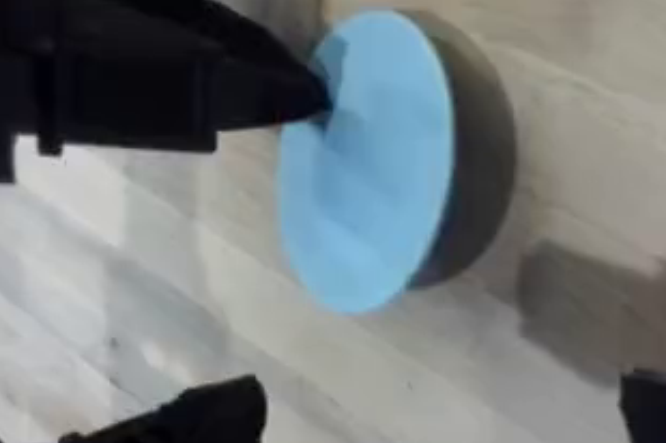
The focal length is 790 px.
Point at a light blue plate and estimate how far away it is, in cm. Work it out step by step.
Position in the image: (368, 160)
Edges: (349, 313), (383, 11)
Span in the image = √((383 − 349)² + (313 − 11)²) = 304 px
Actual span ≈ 11.5 cm
Depth = focal length × actual span / span in the image = 790 × 11.5 / 304 = 29.9 cm
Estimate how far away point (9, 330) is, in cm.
54.4
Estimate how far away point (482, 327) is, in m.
0.324
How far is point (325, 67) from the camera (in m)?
0.321
